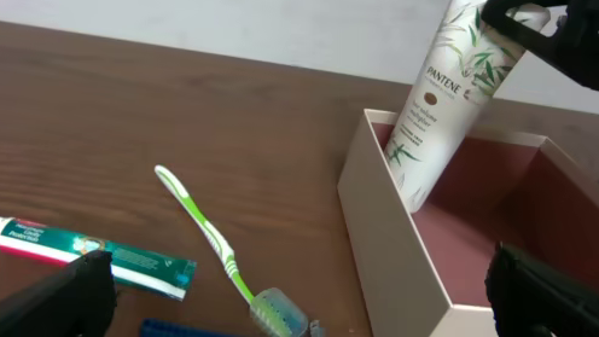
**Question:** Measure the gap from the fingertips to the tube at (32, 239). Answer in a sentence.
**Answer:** The straight-line distance between the gripper tips and the tube at (32, 239) is 23.2cm.

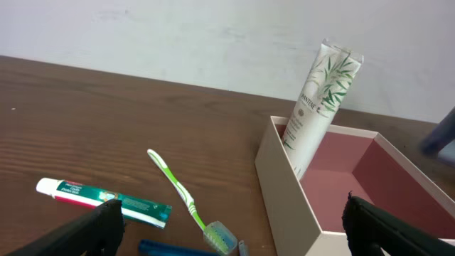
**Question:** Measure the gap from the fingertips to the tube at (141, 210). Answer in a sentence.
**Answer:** The straight-line distance between the gripper tips and the tube at (141, 210) is 19.9cm.

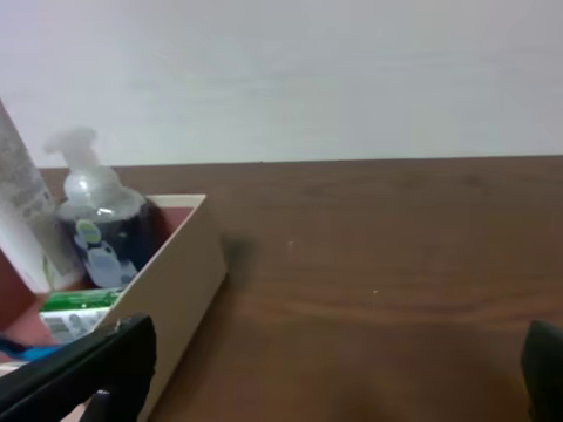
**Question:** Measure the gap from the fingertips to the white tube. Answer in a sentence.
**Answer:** The straight-line distance between the gripper tips and the white tube is 34.3cm.

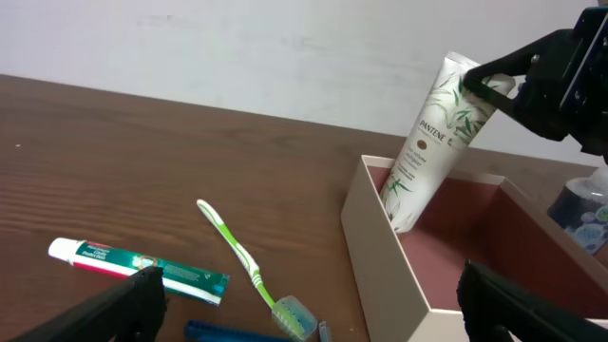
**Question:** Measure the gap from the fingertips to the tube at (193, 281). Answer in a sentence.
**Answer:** The straight-line distance between the gripper tips and the tube at (193, 281) is 19.8cm.

